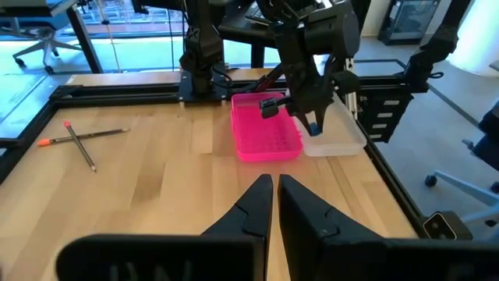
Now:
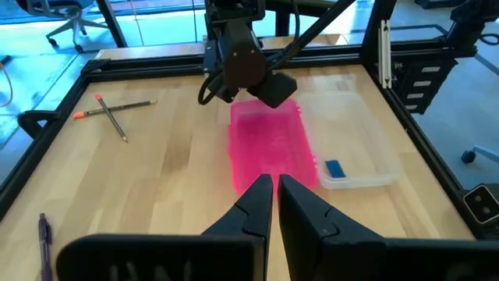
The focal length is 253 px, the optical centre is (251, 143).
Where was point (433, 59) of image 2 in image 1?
[393, 94]
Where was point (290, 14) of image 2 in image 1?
[265, 47]
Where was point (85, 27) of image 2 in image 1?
[57, 49]
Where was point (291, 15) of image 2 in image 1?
[267, 48]
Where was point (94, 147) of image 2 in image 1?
[59, 177]
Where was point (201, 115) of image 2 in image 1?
[175, 145]
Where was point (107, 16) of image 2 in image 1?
[81, 39]
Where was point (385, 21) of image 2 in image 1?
[349, 59]
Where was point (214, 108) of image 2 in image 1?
[188, 138]
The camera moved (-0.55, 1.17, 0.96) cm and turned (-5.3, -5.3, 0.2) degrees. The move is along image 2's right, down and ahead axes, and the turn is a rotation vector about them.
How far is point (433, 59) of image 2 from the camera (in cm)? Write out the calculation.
Same point in image 1: (393, 94)
Lens distortion: small
With the camera's turn undone = (393, 94) rotated by (5.3, 5.3, -0.2) degrees = (429, 65)
Shift in y = 65 - 59 = 6 px, too small to triangulate
Estimated depth ≈ 65.2 cm
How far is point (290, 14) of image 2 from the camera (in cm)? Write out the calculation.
Same point in image 1: (265, 47)
Lens distortion: small
With the camera's turn undone = (265, 47) rotated by (5.3, 5.3, -0.2) degrees = (289, 18)
Shift in y = 18 - 14 = 4 px, too small to triangulate
Estimated depth ≈ 88.0 cm
